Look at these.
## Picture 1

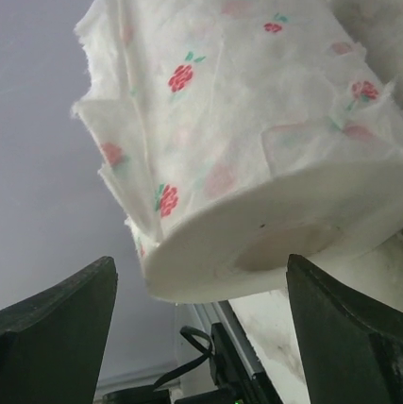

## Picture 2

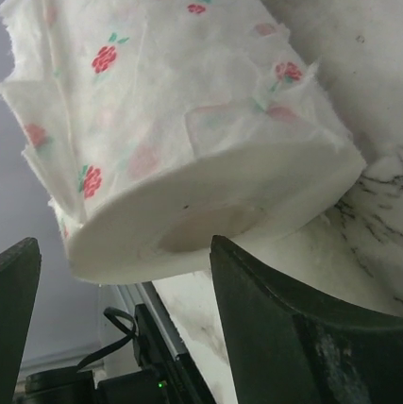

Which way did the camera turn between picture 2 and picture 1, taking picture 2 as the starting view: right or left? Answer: Left
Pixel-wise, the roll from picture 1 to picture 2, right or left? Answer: Left
